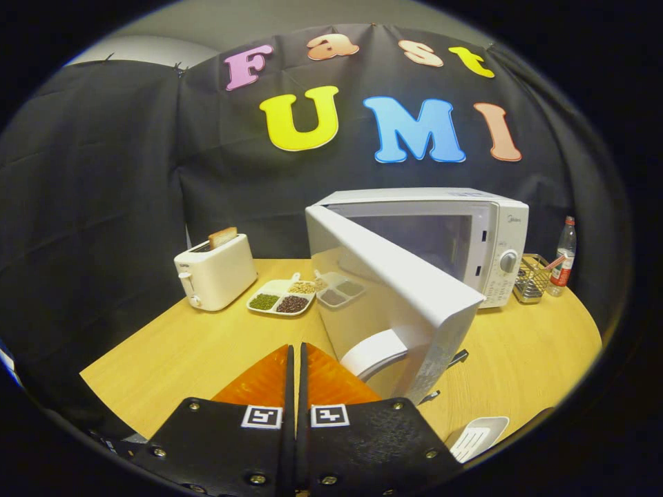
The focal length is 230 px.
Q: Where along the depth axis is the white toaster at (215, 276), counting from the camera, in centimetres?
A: 46.8 centimetres.
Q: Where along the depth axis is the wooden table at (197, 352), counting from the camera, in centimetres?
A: 33.3 centimetres.
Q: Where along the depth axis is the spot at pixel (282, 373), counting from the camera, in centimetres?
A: 10.0 centimetres.
